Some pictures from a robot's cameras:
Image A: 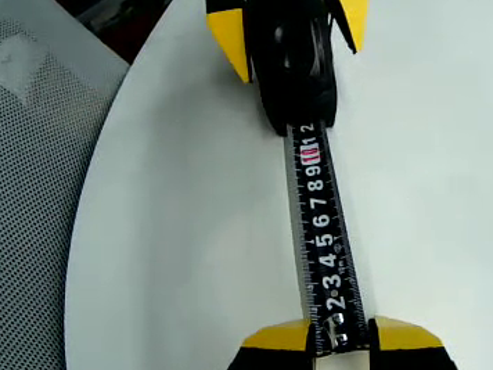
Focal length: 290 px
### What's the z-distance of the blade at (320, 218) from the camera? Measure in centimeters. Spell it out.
thirteen centimetres

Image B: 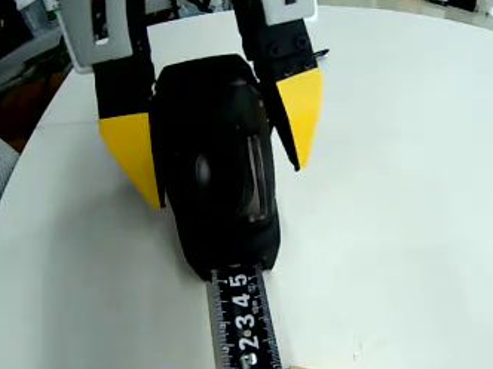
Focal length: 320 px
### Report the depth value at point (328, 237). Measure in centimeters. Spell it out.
sixteen centimetres

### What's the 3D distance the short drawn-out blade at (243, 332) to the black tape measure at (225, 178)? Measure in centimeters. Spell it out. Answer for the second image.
six centimetres

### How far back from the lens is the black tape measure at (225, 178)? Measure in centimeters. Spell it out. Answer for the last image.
eleven centimetres

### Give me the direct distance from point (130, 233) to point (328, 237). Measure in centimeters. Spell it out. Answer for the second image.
eleven centimetres

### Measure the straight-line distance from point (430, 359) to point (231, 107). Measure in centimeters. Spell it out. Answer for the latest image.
fourteen centimetres

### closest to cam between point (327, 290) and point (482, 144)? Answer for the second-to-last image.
point (327, 290)

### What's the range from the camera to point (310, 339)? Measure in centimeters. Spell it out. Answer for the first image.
nine centimetres

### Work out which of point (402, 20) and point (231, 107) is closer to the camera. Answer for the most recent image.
point (231, 107)

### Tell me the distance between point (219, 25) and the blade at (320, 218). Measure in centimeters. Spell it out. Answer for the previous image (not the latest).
twelve centimetres

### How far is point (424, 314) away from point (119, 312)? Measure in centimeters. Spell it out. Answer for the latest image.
fifteen centimetres

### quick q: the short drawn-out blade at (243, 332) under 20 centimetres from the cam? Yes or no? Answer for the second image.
yes

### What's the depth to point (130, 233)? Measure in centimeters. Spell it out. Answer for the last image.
seventeen centimetres

